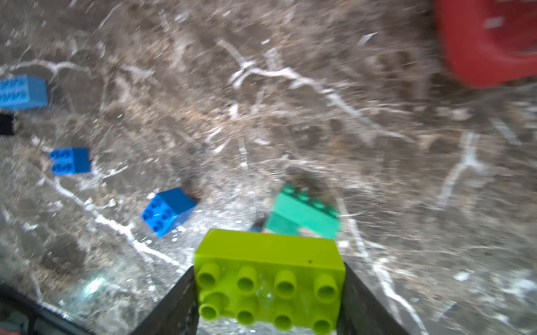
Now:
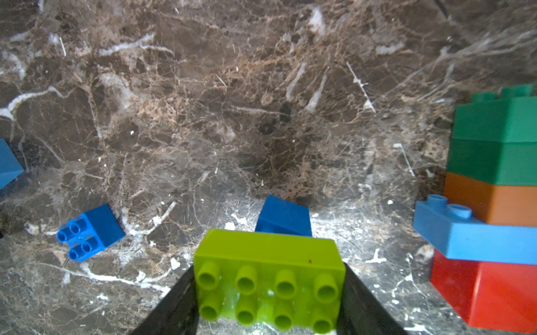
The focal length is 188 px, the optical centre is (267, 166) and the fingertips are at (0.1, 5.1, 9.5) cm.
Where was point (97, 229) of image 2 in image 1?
[75, 160]
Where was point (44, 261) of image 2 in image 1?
[33, 163]
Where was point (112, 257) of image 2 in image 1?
[76, 181]
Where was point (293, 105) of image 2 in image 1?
[209, 146]
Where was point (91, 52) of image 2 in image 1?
[117, 62]
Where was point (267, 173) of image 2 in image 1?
[182, 175]
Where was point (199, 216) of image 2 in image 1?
[138, 181]
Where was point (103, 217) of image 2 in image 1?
[82, 154]
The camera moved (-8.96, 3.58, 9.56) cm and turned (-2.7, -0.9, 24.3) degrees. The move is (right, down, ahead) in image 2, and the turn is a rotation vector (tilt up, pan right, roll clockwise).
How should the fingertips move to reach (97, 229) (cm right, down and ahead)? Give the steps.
In image 1: (75, 160)
Lens distortion: small
With the camera's turn undone = (75, 160) rotated by (2.7, 0.9, -24.3) degrees = (95, 229)
Parallax in x = 95 − 97 = -2 px, too small to triangulate
Depth ≈ 15.1 cm
Right of the camera ≈ -13.7 cm
Down from the camera ≈ 4.7 cm
From the fingertips = (right, down, depth) − fingertips = (-13.7, 4.7, 15.1) − (0.1, 5.1, 9.5) = (-13.8, -0.4, 5.6) cm
Between the fingers? no
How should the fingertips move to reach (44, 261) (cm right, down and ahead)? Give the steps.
In image 1: (33, 163)
Lens distortion: small, but non-square pixels can throw off triangulation
Depth ≈ 19.0 cm
Right of the camera ≈ -22.6 cm
Down from the camera ≈ 9.0 cm
From the fingertips = (right, down, depth) − fingertips = (-22.6, 9.0, 19.0) − (0.1, 5.1, 9.5) = (-22.7, 3.9, 9.5) cm
Between the fingers? no
